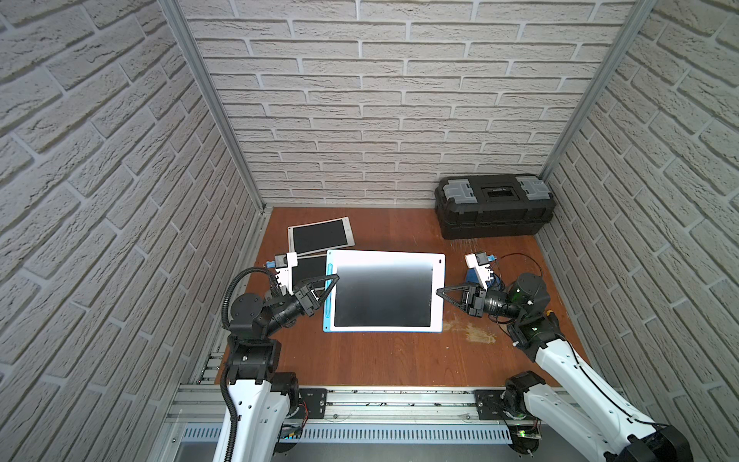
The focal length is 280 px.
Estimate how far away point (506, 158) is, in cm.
108.8
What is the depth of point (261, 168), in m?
1.123
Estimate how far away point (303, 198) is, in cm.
123.9
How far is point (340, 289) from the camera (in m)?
0.650
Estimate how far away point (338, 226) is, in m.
1.176
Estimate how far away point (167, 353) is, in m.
0.730
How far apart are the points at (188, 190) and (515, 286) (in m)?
0.888
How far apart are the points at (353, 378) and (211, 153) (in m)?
0.835
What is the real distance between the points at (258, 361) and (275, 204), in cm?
86.6
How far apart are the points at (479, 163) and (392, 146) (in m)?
0.354
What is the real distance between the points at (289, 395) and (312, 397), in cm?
13.4
